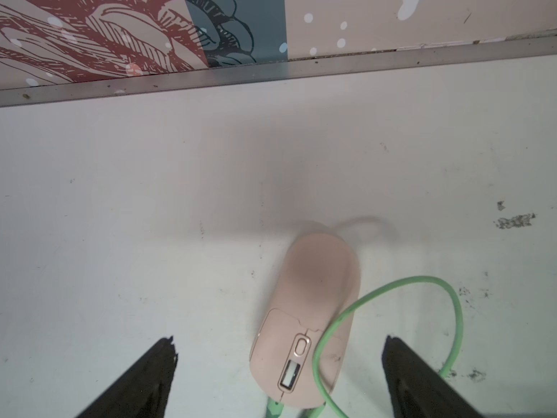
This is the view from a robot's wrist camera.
What's the forward offset of the mouse seen at (297,304) from the fingertips along the tool axis, in centimetres? Round it. -> 6
Quick one: is the mouse seen at (297,304) leftward of the tool tip? Answer yes or no. -> No.
